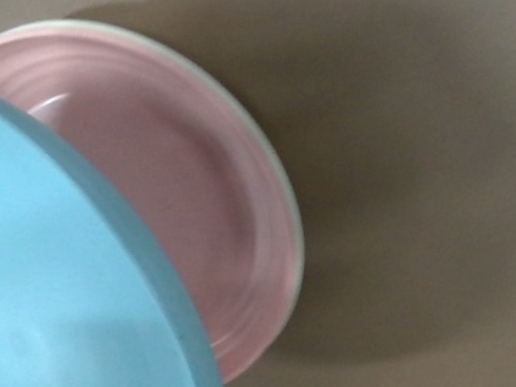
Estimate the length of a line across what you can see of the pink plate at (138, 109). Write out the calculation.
Real span ≈ 16.6 cm
Opposite edges: (35, 23), (291, 309)
Apparent span = √((291 - 35)² + (309 - 23)²) = 384 px
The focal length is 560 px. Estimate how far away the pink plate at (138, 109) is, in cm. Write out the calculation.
Distance from the camera = focal length × real span / apparent span = 560 × 16.6 / 384 = 24.2 cm
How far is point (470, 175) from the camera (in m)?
0.237
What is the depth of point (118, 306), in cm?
16.5
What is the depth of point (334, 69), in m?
0.231
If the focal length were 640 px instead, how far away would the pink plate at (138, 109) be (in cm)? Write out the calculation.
Distance from the camera = focal length × real span / apparent span = 640 × 16.6 / 384 = 27.7 cm
